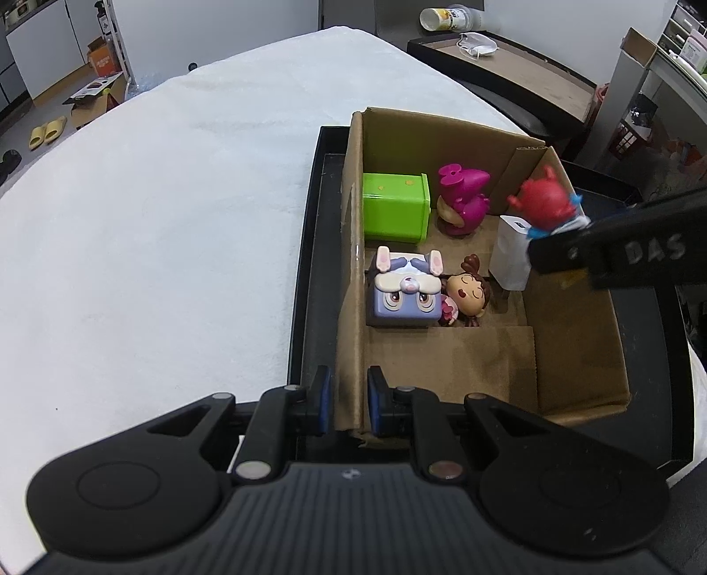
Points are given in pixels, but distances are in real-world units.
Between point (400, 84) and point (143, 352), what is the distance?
17.04 inches

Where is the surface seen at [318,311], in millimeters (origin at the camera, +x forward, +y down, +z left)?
(231, 11, 21)

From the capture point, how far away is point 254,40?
3.508 feet

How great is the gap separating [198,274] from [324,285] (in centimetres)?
10.2

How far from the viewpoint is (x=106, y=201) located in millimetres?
275

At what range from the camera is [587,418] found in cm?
12.0

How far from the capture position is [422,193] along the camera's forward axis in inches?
8.25

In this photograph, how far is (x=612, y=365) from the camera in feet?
0.441

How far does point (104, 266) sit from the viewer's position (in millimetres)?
241

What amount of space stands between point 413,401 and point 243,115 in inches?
14.74

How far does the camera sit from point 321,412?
0.099 meters

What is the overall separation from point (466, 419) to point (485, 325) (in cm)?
15.4

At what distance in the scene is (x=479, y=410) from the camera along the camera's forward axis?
83 mm

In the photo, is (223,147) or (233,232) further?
(223,147)

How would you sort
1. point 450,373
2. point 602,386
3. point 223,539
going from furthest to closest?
point 450,373, point 602,386, point 223,539

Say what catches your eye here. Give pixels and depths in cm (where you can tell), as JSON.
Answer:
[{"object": "black tray", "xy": [309, 266], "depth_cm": 24.5}, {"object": "open cardboard box", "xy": [351, 274]}, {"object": "green cube", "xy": [396, 206], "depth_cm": 21.0}, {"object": "brown-haired doll", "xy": [469, 297], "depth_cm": 20.9}, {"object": "dark side table", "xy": [530, 71], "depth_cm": 52.8}, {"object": "white charger block", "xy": [511, 252], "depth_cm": 20.4}]

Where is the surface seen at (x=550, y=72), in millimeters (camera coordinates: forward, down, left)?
(550, -544, -492)

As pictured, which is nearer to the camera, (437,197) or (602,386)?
(602,386)
